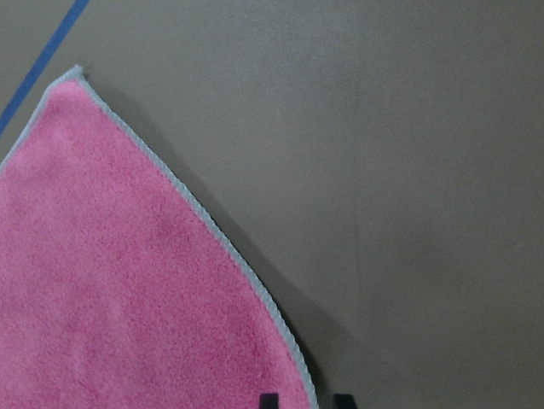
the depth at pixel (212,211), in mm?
209 mm
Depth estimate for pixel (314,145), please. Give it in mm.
194 mm
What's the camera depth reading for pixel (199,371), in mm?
200 mm
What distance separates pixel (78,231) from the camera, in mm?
234 mm
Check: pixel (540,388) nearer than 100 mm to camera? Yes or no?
no
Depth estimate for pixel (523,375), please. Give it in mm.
157 mm
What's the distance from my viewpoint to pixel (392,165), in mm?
181 mm
